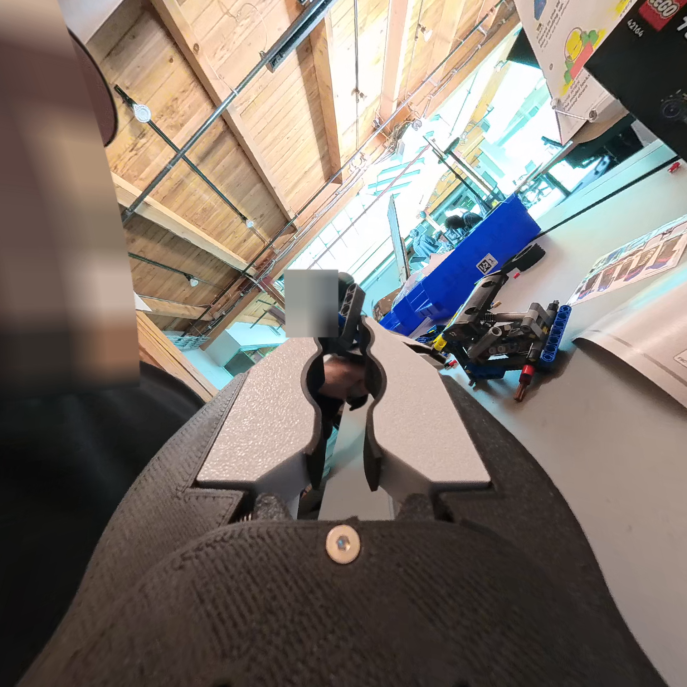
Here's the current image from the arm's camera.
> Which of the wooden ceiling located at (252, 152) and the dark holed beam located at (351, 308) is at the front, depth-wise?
the dark holed beam
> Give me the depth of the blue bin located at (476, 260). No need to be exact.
around 0.6 m
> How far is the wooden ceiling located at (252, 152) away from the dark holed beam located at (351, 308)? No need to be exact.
around 3.9 m
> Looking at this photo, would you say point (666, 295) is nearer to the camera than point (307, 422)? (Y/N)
N
